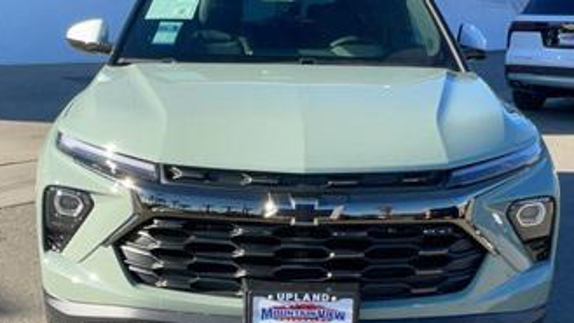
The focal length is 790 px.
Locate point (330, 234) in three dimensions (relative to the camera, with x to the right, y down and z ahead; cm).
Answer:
(14, 24, 256)

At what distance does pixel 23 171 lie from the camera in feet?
20.9

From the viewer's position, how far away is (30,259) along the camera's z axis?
178 inches

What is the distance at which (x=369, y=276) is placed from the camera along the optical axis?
8.59 ft

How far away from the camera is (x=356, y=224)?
101 inches

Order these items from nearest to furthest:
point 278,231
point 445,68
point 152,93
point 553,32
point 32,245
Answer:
point 278,231, point 152,93, point 445,68, point 32,245, point 553,32

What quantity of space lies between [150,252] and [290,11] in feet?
6.53

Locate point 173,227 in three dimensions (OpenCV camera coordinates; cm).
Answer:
(-37, 22, 258)

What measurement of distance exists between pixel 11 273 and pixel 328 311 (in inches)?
95.2

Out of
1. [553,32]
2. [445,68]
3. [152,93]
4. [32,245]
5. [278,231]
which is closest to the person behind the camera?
[278,231]

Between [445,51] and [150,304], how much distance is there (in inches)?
87.6

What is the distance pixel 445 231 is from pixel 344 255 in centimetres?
35

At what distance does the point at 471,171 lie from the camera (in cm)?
272

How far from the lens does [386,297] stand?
261 cm

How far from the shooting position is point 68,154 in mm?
2841

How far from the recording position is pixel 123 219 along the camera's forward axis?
2.61 meters

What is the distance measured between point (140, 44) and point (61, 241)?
156 centimetres

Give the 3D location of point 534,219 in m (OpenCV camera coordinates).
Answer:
(0.87, 0.20, 2.83)

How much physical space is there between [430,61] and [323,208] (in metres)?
1.71

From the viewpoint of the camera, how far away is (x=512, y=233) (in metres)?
2.77

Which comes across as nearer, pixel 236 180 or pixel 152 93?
pixel 236 180

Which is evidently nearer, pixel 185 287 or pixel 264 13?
pixel 185 287
